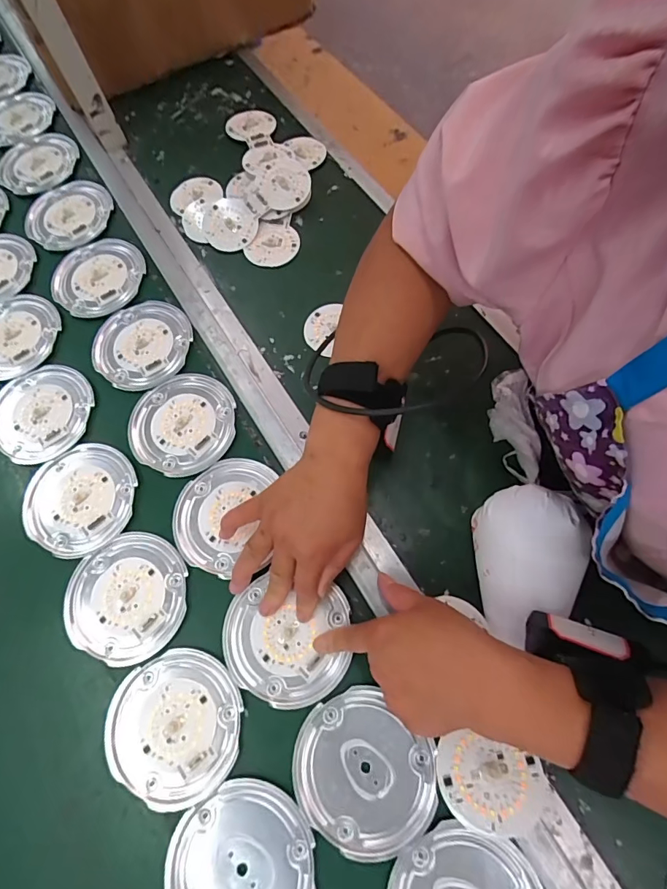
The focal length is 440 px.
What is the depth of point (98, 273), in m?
0.489
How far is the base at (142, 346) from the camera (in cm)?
46.1
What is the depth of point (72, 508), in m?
0.404
